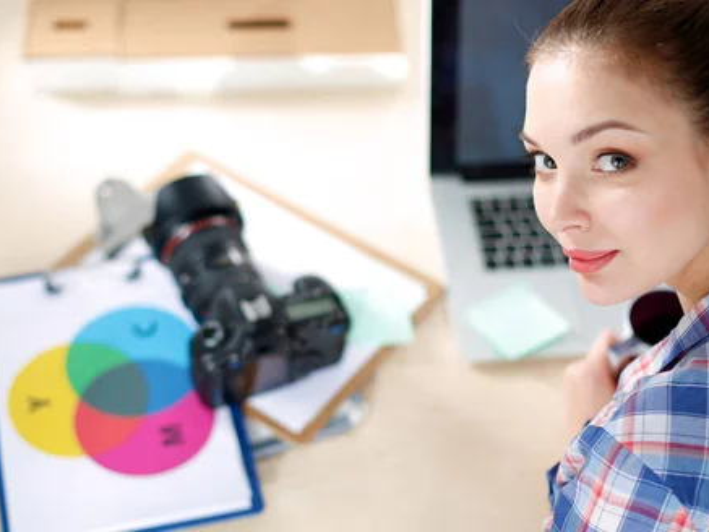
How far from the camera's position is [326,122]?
1209 mm

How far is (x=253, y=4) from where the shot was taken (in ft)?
4.08

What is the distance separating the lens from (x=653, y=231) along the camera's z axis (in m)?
0.64

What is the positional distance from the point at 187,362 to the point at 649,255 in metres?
0.46

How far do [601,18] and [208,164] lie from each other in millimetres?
605

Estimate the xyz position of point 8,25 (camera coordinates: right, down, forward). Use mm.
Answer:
(-421, -294, 1298)

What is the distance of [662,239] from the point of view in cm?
64

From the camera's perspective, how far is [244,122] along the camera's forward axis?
1.21 metres

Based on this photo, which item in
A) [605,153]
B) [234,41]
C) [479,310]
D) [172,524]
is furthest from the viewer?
[234,41]

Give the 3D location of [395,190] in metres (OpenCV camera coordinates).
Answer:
(0.04, -0.08, 1.14)

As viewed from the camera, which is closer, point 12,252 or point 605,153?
point 605,153

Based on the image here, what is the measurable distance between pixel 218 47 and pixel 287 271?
306 millimetres

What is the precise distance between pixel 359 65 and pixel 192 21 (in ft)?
0.65

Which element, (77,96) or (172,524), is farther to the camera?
(77,96)

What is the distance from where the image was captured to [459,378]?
97 centimetres

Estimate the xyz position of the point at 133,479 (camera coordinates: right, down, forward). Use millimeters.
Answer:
(-179, 173, 867)

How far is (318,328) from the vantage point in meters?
0.92

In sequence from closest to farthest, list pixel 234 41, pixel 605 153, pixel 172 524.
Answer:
pixel 605 153 → pixel 172 524 → pixel 234 41

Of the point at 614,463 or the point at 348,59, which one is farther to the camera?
the point at 348,59

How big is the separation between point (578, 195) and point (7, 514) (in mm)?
511

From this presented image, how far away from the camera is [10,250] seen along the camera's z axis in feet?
3.47

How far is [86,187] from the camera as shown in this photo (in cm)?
113

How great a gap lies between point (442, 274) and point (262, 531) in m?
0.33
